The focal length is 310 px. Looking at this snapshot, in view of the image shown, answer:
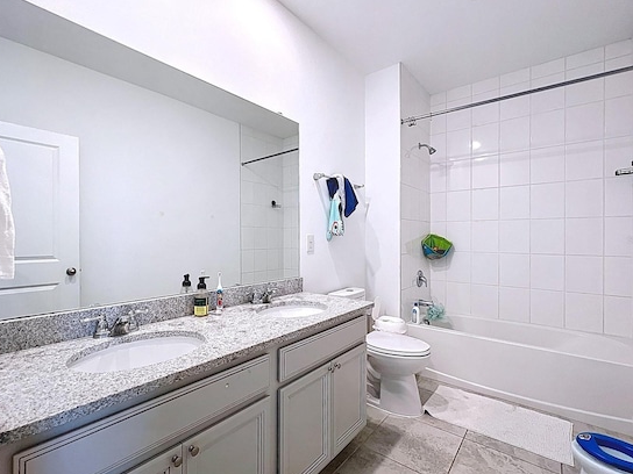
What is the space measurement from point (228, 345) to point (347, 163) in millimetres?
1918

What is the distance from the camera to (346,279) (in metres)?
2.53

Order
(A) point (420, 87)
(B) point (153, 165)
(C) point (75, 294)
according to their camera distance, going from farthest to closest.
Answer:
1. (A) point (420, 87)
2. (B) point (153, 165)
3. (C) point (75, 294)

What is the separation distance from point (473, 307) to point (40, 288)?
323cm

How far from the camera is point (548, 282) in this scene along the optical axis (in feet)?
9.00

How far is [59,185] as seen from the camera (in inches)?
42.2

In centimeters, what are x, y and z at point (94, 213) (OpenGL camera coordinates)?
(-87, 9, -117)

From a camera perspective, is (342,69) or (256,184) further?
(342,69)

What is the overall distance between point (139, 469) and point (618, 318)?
3205 mm

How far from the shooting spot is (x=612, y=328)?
250cm

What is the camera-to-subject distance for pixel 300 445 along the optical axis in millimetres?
1272

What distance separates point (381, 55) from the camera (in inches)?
101

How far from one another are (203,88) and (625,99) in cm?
303

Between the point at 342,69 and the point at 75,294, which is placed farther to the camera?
the point at 342,69

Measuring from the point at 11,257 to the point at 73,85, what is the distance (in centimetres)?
67

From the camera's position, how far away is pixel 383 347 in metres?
2.04

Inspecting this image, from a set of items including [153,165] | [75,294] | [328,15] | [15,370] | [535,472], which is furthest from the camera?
[328,15]

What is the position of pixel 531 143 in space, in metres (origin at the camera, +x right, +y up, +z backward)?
(1.86, 0.81, -2.83)

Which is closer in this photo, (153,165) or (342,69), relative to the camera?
(153,165)

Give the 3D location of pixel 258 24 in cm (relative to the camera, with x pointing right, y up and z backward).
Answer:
(-34, 124, -181)

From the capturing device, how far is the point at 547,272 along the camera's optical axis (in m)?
2.75

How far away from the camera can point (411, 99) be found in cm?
290

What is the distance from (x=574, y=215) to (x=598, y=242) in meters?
0.26
